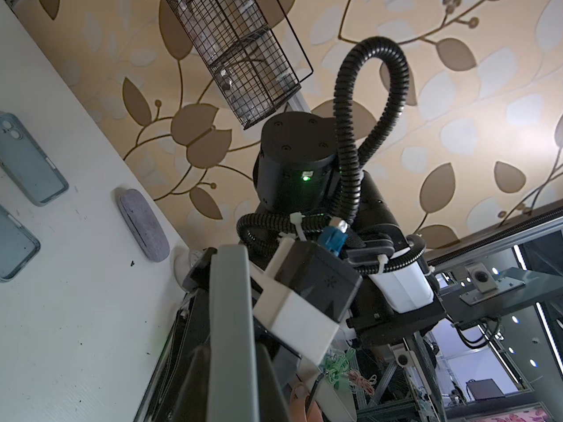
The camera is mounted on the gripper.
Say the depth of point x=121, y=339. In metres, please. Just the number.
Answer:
0.467
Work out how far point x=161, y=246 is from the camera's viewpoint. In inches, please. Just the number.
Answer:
23.8
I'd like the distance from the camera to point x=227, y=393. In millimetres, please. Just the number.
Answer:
67
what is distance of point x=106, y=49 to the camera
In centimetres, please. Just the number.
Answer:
60.4
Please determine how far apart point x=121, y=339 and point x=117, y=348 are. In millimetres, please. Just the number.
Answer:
14
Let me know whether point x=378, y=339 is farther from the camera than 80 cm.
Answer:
No
